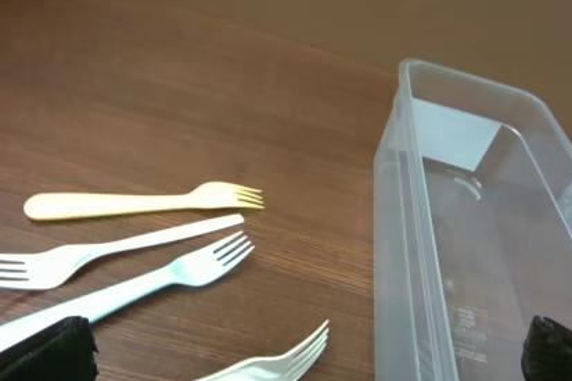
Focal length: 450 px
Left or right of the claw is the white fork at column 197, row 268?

Left, no doubt.

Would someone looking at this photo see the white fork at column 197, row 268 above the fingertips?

Yes.

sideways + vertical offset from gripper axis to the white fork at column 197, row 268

Move the gripper 72 millimetres to the left and 104 millimetres down.

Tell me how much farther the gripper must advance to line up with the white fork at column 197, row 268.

Roughly 161 millimetres ahead of the tips.

